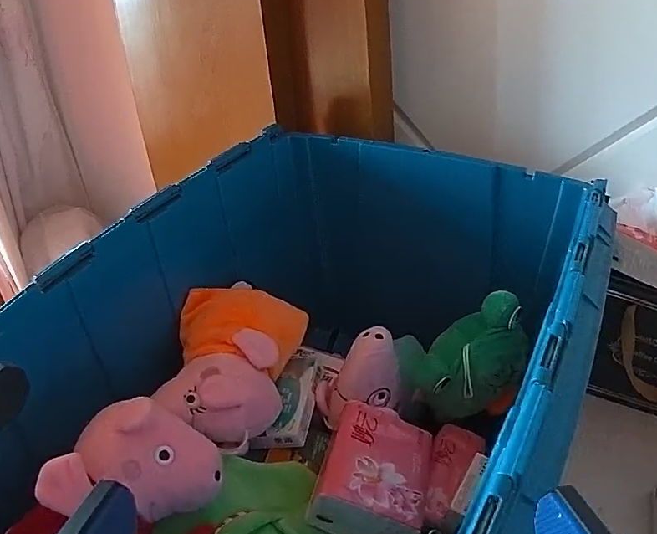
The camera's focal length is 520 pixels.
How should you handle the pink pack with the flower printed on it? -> Grip it gently by its sides so that the soft-looking pack isn't crushed.
What distance separates the green frog plush seen at (475, 353) from the camera (inches)? No need to be exact. Digits only. -> 19
How far does the camera sit from the blue plastic crate seen at (533, 380) (inches)? No need to be exact. Digits only. -> 10
If you stretched a string from the tissue box seen at (651, 244) straight to the green frog plush seen at (475, 353), how long would it be (inches)? No need to be exact. Digits only. -> 10
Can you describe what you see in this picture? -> A deep blue plastic crate holds pink pig plush toys, a green plush toy, pink flower-printed packs and some small boxes, with a wooden panel and a pale wall behind it.
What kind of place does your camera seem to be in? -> It seems to be indoors, in a room with a pale wall, a wooden panel and a light curtain.
